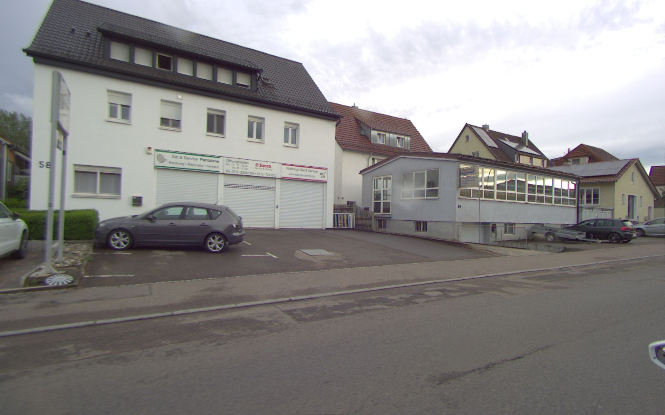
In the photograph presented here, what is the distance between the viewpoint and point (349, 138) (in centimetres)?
3039

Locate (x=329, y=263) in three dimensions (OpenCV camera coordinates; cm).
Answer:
(-17, 143, 953)

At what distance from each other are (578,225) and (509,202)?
4785 millimetres

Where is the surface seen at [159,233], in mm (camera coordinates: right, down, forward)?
(-5187, 685, 10096)

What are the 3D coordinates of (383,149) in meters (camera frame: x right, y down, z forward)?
(4.51, -5.35, 31.36)

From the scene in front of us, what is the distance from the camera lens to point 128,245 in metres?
10.1

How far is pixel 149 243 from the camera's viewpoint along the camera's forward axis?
10513 mm

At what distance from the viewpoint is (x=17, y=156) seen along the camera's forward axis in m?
42.1

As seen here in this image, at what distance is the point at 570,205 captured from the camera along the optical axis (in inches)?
1029

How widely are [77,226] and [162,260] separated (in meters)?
4.07

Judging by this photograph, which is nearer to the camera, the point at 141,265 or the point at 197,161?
the point at 141,265

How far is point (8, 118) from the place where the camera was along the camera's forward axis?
4856 centimetres

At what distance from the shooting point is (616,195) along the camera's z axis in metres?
29.4

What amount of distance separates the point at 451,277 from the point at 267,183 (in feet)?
42.4

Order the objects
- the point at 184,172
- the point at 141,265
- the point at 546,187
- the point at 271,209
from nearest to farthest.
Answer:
1. the point at 141,265
2. the point at 184,172
3. the point at 271,209
4. the point at 546,187

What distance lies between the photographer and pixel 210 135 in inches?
681

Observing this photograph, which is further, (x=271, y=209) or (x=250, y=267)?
(x=271, y=209)

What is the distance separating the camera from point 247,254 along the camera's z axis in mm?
10169

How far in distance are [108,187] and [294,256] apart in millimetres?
10640

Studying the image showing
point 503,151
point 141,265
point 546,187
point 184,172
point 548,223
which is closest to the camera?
point 141,265

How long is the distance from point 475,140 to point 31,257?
4160 cm

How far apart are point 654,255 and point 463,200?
8.36 meters

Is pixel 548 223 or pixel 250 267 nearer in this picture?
pixel 250 267
